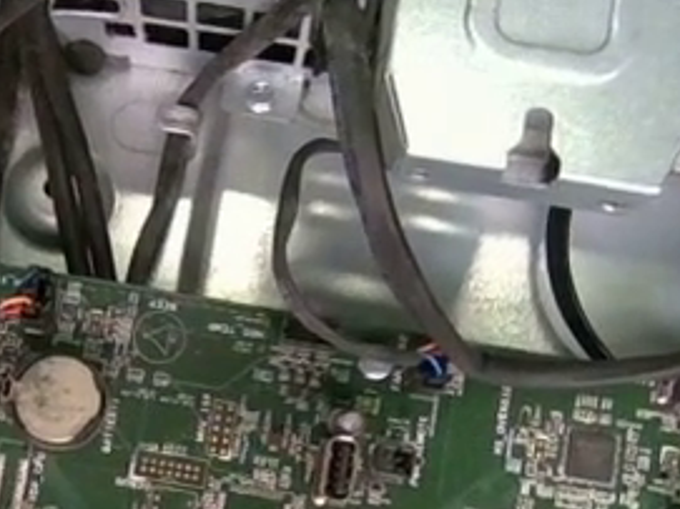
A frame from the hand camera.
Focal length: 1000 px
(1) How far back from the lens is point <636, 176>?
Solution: From the viewpoint of this photo, point <636, 176> is 16.5 cm away.
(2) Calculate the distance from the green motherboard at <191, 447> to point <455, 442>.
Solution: Going straight from the green motherboard at <191, 447> to point <455, 442> covers 6.0 cm.
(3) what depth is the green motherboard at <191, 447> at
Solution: The distance from the camera to the green motherboard at <191, 447> is 22.4 cm.
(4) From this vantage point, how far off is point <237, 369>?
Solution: The depth at point <237, 369> is 23.0 cm.
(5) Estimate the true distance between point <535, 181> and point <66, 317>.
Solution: Measured point to point, point <535, 181> and point <66, 317> are 11.4 cm apart.
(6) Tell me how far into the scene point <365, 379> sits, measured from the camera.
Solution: The distance from the camera to point <365, 379> is 23.3 cm.
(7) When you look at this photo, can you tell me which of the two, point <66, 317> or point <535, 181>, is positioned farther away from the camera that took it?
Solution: Out of point <66, 317> and point <535, 181>, the one further from the camera is point <66, 317>.
